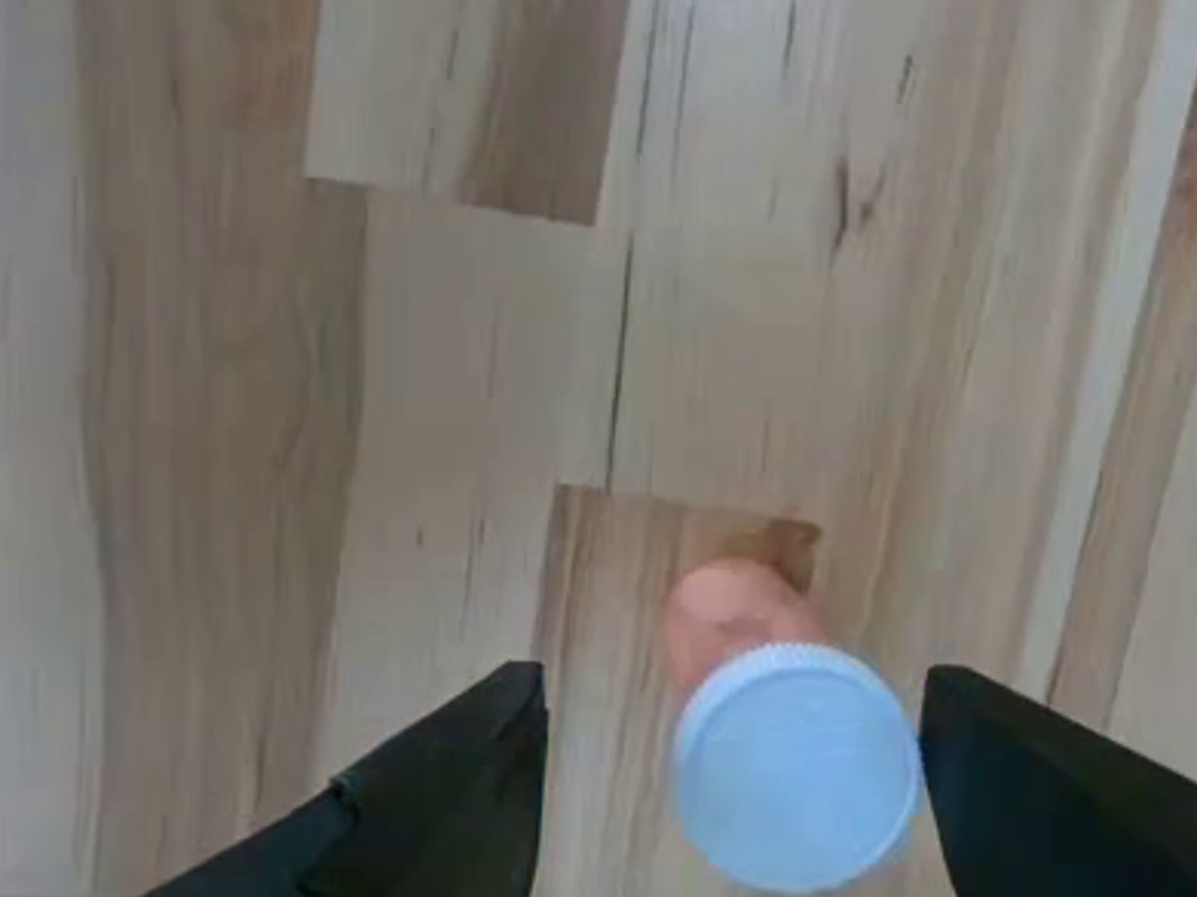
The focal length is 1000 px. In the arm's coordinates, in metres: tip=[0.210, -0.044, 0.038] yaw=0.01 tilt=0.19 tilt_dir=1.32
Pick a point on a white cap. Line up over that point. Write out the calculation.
White cap: pixel (797, 766)
Going straight down, the gripper lands at: (736, 665)
Error right in the picture: about 0.008 m
Error up in the picture: about -0.013 m
Picture right, in the arm's axes = (cos(yaw), sin(yaw)) = (cos(0.01), sin(0.01)) = (1.000, 0.010)
Picture up, in the arm's axes = (-sin(yaw), cos(yaw)) = (-0.010, 1.000)
Move = error right * picture right + error up * picture up = 0.008 * (1.000, 0.010) + (-0.013) * (-0.010, 1.000) = (0.008, -0.013) m
New position = tip + move = (0.210, -0.044) + (0.008, -0.013) = (0.218, -0.057) m
Length of the move = sqrt(0.008^2 + (-0.013)^2) = 0.015 m
Lined up before moving (within 0.02 m)? 0.015 < 0.02, so yes
